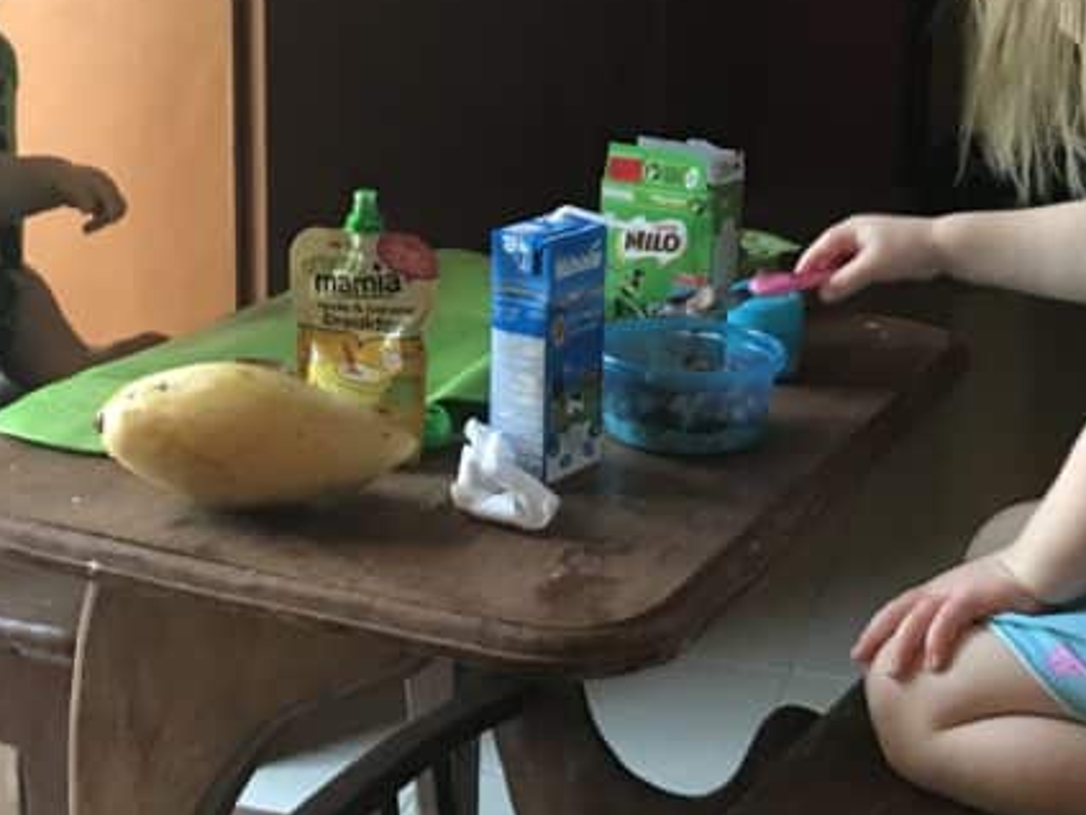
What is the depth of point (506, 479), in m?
1.094
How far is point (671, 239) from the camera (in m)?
1.324
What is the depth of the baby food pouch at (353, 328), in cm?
120.8
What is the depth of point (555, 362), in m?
1.123
